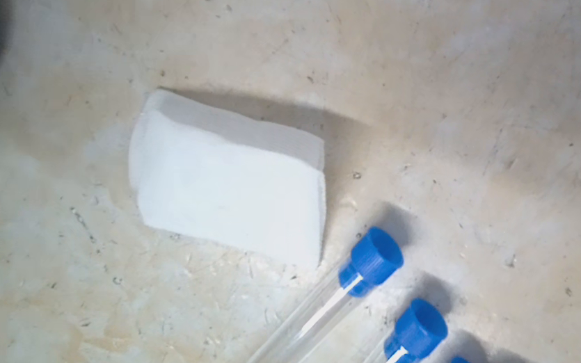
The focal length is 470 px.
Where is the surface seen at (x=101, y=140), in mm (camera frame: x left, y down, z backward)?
(70, -16, -206)

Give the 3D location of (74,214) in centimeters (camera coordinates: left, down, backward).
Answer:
(8.3, 1.1, -22.2)

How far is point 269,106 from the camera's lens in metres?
0.171

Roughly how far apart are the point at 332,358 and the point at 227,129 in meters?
0.090

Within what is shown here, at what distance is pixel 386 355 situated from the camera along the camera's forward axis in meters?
0.169

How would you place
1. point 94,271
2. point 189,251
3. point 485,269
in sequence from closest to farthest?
1. point 485,269
2. point 189,251
3. point 94,271

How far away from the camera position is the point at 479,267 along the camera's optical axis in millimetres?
153

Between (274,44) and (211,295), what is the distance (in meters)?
0.097

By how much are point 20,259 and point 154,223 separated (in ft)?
0.234

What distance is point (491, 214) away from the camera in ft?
0.481

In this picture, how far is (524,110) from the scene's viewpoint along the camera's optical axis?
133 millimetres

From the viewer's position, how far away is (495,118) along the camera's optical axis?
138 mm

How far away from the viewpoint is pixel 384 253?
0.512ft

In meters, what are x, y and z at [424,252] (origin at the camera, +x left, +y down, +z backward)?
(-0.047, 0.023, -0.160)

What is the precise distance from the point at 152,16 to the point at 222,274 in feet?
0.307

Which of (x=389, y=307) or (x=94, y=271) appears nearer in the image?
(x=389, y=307)

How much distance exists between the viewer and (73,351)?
24.3 cm

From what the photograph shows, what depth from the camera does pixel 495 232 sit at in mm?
147

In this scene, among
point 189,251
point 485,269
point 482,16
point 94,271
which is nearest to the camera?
point 482,16

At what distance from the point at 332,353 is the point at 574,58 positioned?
0.434 ft

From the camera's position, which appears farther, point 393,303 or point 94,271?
point 94,271

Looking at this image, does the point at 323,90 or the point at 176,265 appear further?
the point at 176,265

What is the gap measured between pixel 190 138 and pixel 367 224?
73 millimetres
